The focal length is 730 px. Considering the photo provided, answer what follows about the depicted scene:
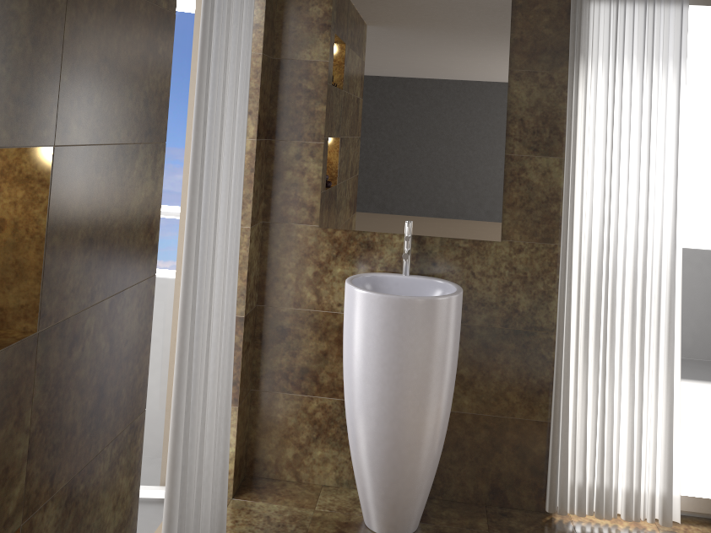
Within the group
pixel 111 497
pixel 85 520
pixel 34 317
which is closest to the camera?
pixel 34 317

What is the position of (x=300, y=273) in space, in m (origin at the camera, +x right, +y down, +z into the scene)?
(-0.24, 0.02, 3.24)

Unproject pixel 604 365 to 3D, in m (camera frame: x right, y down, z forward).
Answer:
(0.99, 0.38, 3.11)

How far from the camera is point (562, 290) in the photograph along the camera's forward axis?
3076 mm

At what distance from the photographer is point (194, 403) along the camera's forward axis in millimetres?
2355

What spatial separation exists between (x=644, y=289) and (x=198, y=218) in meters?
1.85

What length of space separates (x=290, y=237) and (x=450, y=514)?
1253 millimetres

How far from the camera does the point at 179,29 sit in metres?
2.86

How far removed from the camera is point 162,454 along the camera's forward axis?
317 centimetres

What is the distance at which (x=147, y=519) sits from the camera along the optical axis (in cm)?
309

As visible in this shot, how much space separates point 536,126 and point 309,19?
3.52 ft

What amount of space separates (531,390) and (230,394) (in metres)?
1.25

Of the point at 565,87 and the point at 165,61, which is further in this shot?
the point at 565,87

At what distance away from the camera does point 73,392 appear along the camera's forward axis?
1.66 m

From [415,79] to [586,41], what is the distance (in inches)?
28.4

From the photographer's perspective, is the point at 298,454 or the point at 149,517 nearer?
the point at 149,517

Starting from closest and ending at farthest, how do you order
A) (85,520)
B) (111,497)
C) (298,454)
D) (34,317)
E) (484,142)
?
(34,317) → (85,520) → (111,497) → (484,142) → (298,454)

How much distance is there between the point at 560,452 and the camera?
319 cm

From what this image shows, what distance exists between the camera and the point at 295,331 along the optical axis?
3284 mm

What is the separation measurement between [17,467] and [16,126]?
0.64m

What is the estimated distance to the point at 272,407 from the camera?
3.35 metres

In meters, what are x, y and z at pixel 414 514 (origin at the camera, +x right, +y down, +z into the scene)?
(0.22, 0.89, 3.02)
